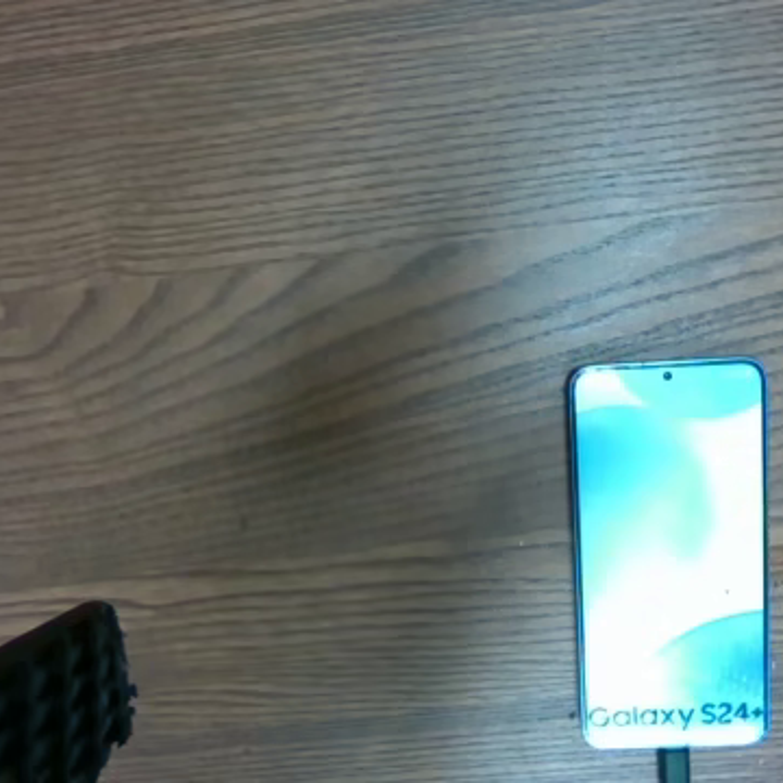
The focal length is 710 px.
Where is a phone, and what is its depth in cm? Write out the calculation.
Location: (668, 416)
Opposite edges: (576, 557), (765, 550)
Apparent size = √((765 - 576)² + (557 - 550)²) = 189 px
True size ≈ 7.4 cm
Depth = focal length · true size / apparent size = 710 · 7.4 / 189 = 27.8 cm
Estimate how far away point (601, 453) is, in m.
0.275
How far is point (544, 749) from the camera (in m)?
0.298
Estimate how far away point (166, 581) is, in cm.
29.5
